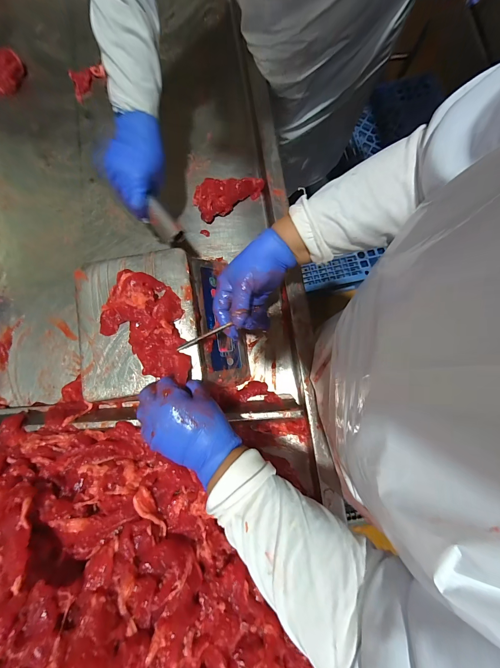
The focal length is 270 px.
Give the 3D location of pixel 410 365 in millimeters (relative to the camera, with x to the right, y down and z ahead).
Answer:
(111, 23, 196)

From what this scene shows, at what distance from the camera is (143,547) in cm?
35.4

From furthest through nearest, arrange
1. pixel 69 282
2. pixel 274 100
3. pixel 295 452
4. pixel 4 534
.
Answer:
1. pixel 274 100
2. pixel 69 282
3. pixel 295 452
4. pixel 4 534

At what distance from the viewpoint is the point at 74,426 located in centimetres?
42.9

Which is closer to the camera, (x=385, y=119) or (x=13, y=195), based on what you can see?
(x=13, y=195)

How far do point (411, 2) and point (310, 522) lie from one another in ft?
2.913

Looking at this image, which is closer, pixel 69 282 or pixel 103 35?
pixel 103 35

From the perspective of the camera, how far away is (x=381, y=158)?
1.093ft

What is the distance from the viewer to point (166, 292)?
0.411 m

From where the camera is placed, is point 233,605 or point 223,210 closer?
point 233,605

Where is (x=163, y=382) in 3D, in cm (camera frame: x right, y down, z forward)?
(-11.3, 6.4, 33.8)

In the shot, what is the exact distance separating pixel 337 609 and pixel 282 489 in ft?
0.313

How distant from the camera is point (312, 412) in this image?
47.0 cm

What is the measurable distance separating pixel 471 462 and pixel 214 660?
16.39 inches

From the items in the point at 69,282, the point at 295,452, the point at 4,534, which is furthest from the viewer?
the point at 69,282

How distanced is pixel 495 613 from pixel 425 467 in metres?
0.064

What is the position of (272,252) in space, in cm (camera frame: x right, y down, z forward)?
(2.7, -10.8, 36.7)

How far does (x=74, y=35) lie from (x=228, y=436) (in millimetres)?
981

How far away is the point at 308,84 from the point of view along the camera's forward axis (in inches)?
23.18

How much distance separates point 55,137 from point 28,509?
2.493 feet

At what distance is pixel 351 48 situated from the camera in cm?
54.7

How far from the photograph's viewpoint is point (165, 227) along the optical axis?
17.32 inches

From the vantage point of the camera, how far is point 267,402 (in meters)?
0.494
